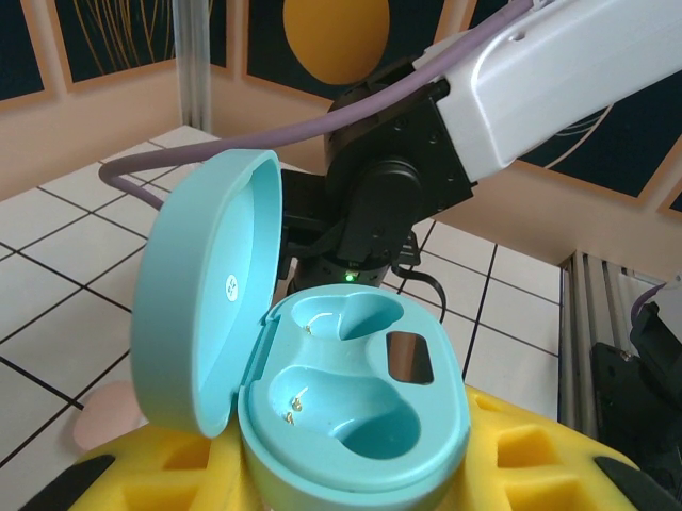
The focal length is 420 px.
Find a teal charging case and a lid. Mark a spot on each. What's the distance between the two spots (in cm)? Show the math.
Teal charging case: at (218, 366), depth ≈ 7.8 cm
Lid: at (230, 265), depth ≈ 8.7 cm
Difference across the image ≈ 1.9 cm
Depth difference = 8.7 − 7.8 = 0.9 cm
Total distance = √(difference across the image² + depth difference²) = √(1.9² + 0.9²) = 2.1 cm
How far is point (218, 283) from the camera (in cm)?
8.0
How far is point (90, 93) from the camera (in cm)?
60.8
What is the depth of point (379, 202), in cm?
19.5
